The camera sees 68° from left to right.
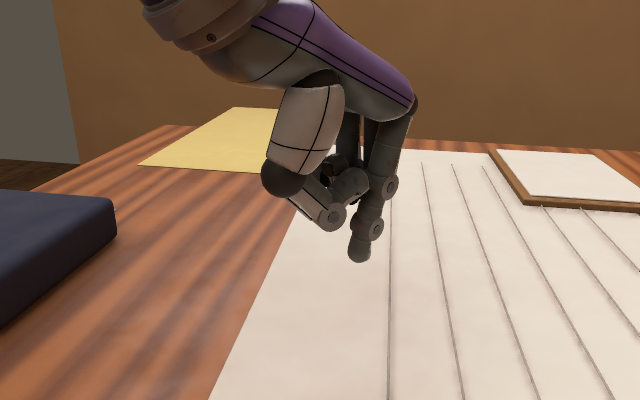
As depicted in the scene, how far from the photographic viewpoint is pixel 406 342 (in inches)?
13.19

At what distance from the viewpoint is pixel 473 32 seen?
162.8cm

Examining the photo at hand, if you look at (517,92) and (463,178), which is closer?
(463,178)

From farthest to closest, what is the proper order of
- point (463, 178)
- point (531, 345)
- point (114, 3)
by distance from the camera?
point (114, 3)
point (463, 178)
point (531, 345)

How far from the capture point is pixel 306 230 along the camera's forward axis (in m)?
0.50

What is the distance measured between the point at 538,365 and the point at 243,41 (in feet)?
0.91

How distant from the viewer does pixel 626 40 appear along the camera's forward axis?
1.57 m

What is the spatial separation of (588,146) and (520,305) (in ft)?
5.18

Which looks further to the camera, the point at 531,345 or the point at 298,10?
the point at 531,345

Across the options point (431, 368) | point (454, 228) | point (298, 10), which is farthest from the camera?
point (454, 228)

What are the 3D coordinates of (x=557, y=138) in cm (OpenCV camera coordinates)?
(85.9, -22.3, 171.6)

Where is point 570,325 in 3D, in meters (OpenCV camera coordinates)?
(0.189, 0.095, 0.358)

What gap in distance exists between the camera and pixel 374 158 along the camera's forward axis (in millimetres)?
258

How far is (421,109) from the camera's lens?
174.8 cm

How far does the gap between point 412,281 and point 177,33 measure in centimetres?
29.5

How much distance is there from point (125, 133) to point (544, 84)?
1.62 meters

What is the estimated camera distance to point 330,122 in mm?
213

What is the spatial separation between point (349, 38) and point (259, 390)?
0.21m

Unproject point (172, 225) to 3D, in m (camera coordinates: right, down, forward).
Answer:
(-0.159, 0.028, 0.512)

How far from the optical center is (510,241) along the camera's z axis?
1.599 feet

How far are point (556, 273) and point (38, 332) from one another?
1.400 feet

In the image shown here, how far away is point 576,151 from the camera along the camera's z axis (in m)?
0.83

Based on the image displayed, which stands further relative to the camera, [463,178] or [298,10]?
[463,178]
